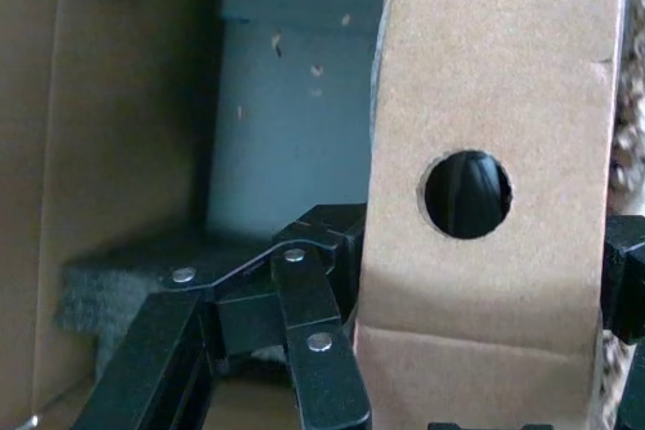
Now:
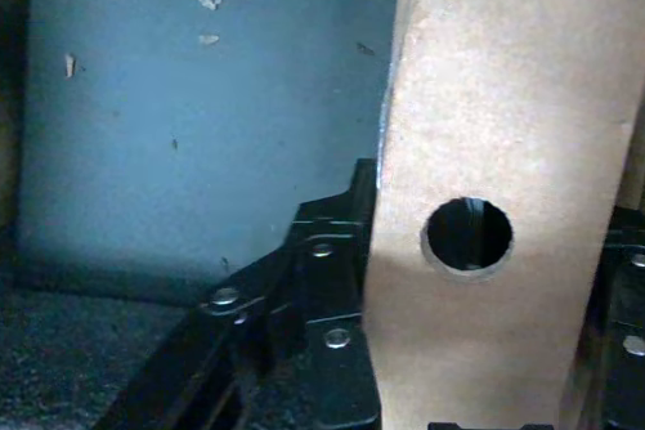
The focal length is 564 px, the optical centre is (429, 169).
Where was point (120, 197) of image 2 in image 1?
[265, 190]
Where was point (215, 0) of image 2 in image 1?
[320, 70]
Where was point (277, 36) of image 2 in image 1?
[355, 89]
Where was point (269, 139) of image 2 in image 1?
[352, 150]
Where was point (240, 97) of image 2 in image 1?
[334, 125]
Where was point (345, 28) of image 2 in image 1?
hidden
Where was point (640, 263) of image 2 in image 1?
on the gripper
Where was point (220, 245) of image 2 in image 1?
hidden
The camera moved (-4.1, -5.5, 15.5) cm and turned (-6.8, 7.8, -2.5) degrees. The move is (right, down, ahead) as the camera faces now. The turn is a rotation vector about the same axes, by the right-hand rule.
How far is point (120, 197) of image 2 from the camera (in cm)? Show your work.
Match in image 1: (265, 190)
Lens distortion: small
With the camera's turn undone = (265, 190) rotated by (6.8, -7.8, 2.5) degrees = (178, 113)
Shift in y = 113 - 197 = -84 px
Pixels from centre = 113 - 169 = -56 px
Depth = (focal length * move down - pixels from centre * move ahead) / shift = (564 * (-5.5) - (-56) * 15.5) / (-84) = (-3102 - (-868)) / (-84) = -2234 / (-84) = 26.6 cm
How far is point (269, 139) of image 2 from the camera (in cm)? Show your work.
Match in image 1: (352, 150)
Lens distortion: small
With the camera's turn undone = (352, 150) rotated by (6.8, -7.8, 2.5) degrees = (273, 76)
Shift in y = 76 - 139 = -63 px
Pixels from centre = 76 - 169 = -93 px
Depth = (focal length * move down - pixels from centre * move ahead) / shift = (564 * (-5.5) - (-93) * 15.5) / (-63) = (-3102 - (-1441.5)) / (-63) = -1660.5 / (-63) = 26.4 cm
